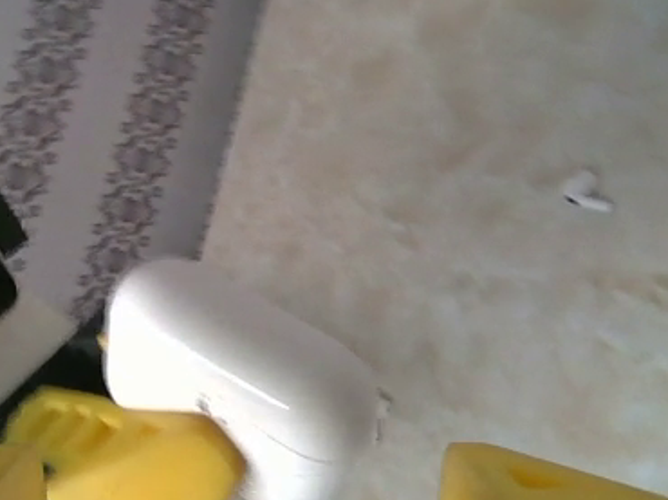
Would shoving the white earbud at (584, 192) rightward bring it closer to the middle of the picture?
no
Relative to the white earbud at (584, 192), which way, right or left in the camera view, is the gripper's sideways misalignment?
left
